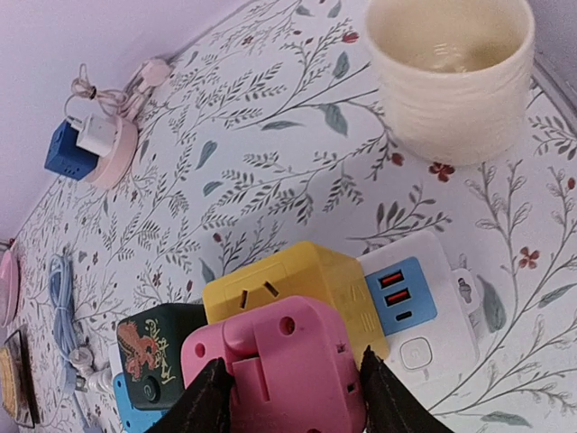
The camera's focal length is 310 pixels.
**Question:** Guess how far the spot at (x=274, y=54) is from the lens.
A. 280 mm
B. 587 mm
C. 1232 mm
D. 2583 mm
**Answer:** A

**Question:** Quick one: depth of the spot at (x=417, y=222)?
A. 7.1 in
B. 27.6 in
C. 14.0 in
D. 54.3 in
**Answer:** A

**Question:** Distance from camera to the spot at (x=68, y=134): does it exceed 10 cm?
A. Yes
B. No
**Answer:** A

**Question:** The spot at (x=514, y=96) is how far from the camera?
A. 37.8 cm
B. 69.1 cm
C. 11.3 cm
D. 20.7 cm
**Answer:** C

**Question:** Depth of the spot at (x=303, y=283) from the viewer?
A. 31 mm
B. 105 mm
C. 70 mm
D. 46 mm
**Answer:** B

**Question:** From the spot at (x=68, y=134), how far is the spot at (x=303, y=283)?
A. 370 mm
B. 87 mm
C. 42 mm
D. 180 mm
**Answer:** A

